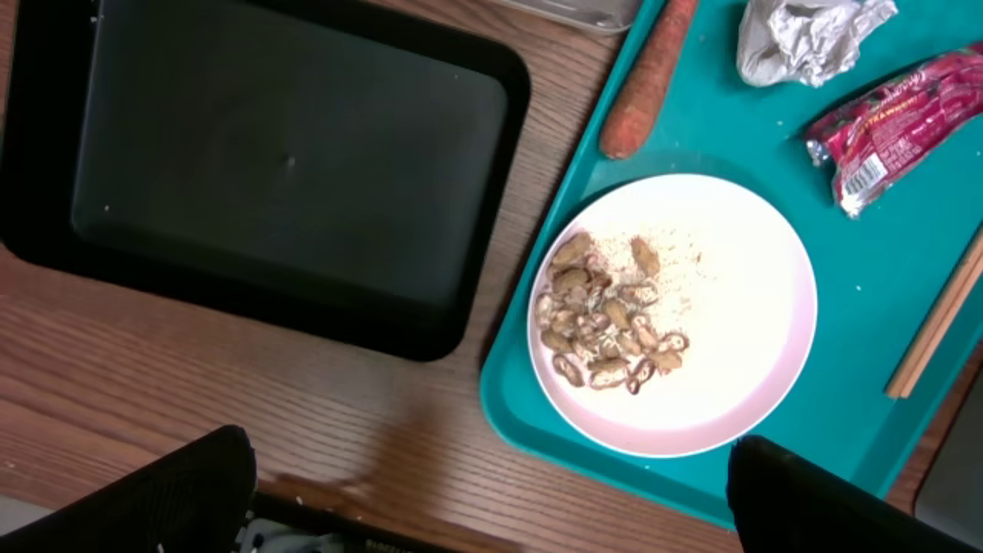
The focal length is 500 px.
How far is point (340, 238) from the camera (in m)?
0.32
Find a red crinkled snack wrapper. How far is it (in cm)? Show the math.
Location: (882, 131)
Edge pixels: (880, 87), (932, 149)
Size in pixels = √((932 - 880)² + (149 - 87)²) = 81 px
True size ≈ 4.9 cm
Distance from the camera = focal length · true size / size in pixels = 500 · 4.9 / 81 = 30.2 cm
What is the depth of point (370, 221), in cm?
31.7
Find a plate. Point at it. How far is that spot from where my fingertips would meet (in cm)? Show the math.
Where the fingertips would meet: at (487, 455), depth ≈ 9.5 cm
Plate: at (734, 278), depth ≈ 32.6 cm
Ahead = object depth - fingertip depth = 32.6 - 9.5 = 23.1 cm
Right of the fingertips ≈ 16.0 cm
Down from the fingertips ≈ -3.4 cm
Total distance = √(ahead² + right² + down²) = √(23.1² + 16.0² + (-3.4)²) = 28.3 cm
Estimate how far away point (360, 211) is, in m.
0.32
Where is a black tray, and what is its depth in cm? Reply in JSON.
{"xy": [261, 143], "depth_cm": 30.5}
